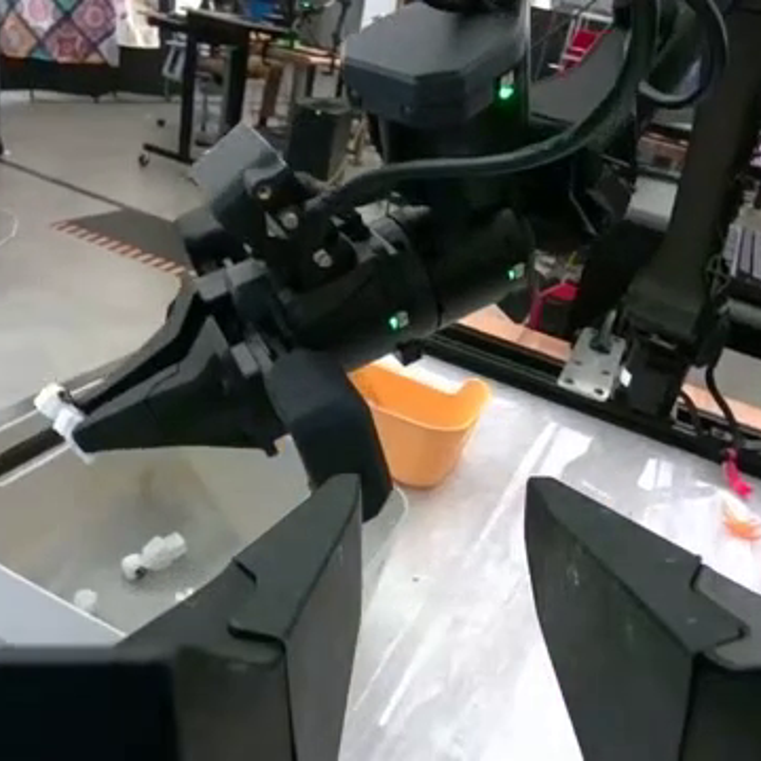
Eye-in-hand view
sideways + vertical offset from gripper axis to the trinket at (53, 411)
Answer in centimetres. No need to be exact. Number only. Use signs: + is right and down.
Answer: -14, 5
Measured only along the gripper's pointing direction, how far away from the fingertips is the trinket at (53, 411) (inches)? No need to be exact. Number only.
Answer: 6
